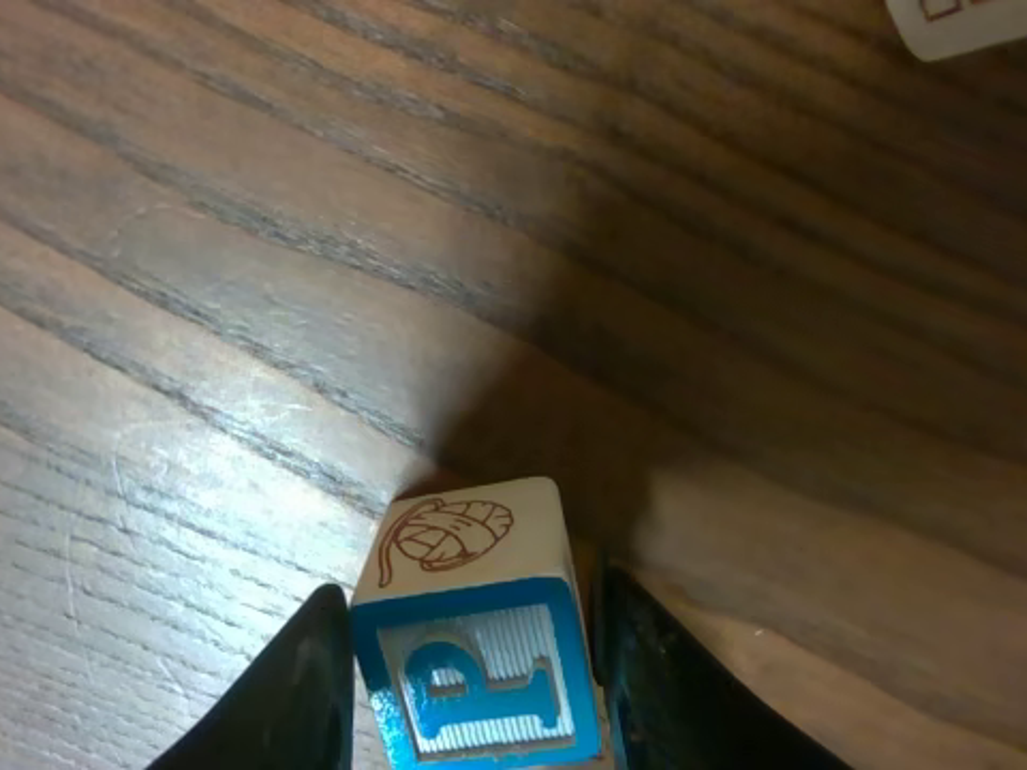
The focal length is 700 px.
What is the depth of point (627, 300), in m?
0.11
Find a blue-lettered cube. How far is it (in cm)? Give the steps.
Pixel: (467, 621)
Opposite edges: (355, 651), (581, 615)
Apparent size = √((581 - 355)² + (651 - 615)²) = 229 px
Physical size ≈ 2.9 cm
Distance from the camera = focal length · physical size / apparent size = 700 · 2.9 / 229 = 8.9 cm
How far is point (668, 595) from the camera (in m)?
0.12
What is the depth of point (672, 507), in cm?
11.5
